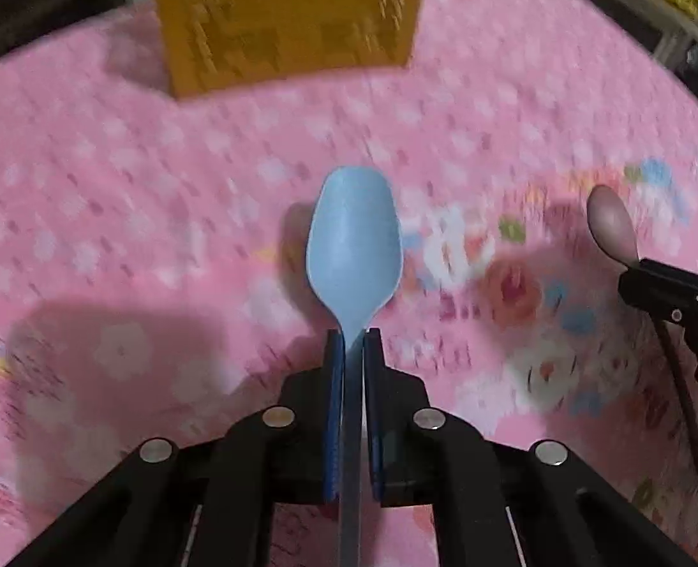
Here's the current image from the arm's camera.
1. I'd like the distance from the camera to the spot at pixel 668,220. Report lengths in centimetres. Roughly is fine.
It's about 19 cm away.
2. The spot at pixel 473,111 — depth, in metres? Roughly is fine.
I'd say 0.21 m.
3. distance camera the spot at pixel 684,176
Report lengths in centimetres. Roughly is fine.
Maybe 22 cm.
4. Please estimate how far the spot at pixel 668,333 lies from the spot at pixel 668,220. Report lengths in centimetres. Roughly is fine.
It's about 9 cm.
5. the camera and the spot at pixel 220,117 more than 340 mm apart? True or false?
False.
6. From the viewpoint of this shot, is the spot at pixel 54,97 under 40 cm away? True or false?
True.
